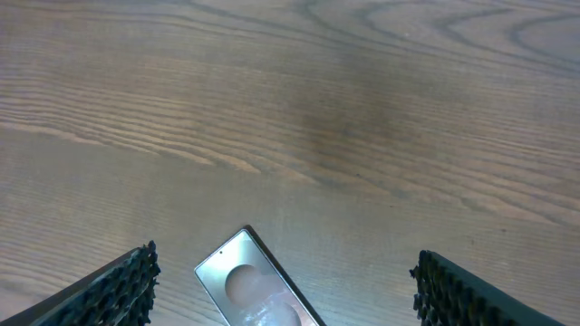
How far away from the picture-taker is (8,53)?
0.441 m

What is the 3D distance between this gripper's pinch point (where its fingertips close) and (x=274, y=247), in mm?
257

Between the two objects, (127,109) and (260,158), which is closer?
(260,158)

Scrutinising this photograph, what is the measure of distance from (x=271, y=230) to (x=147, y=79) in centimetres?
27.6

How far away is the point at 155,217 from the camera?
1.186 ft

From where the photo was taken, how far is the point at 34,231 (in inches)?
14.43

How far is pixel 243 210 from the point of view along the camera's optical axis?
1.170 ft

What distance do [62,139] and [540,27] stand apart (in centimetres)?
66.5

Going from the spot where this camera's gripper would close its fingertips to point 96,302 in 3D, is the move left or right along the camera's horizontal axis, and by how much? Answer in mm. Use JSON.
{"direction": "left", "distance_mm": 44}

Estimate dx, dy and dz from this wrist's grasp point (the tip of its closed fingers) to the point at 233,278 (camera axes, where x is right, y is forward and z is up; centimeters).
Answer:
(-6.6, 23.5, -9.6)

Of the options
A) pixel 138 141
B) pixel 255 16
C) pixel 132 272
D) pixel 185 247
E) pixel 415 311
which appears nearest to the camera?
pixel 132 272

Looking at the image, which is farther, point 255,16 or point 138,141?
point 255,16

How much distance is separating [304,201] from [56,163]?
13.13 inches

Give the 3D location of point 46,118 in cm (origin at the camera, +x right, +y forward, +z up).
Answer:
(-34.5, 40.8, 6.3)

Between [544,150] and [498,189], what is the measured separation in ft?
0.252

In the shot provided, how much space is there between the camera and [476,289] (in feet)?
0.223

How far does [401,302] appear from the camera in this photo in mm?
319

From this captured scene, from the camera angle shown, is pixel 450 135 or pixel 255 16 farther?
pixel 255 16

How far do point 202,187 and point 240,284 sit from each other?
4.90 inches

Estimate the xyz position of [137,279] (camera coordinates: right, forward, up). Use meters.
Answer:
(-0.044, 0.083, -0.033)

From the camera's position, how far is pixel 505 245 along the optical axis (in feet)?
1.070

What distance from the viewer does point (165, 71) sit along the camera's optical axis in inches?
16.32

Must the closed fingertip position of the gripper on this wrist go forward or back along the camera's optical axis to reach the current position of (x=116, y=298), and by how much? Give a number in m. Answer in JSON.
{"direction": "back", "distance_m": 0.022}

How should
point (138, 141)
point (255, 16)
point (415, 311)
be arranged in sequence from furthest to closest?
point (255, 16) → point (138, 141) → point (415, 311)

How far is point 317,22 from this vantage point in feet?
1.373

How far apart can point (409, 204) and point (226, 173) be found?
22.4 centimetres

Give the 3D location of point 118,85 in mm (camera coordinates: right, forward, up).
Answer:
(-247, 414, 110)
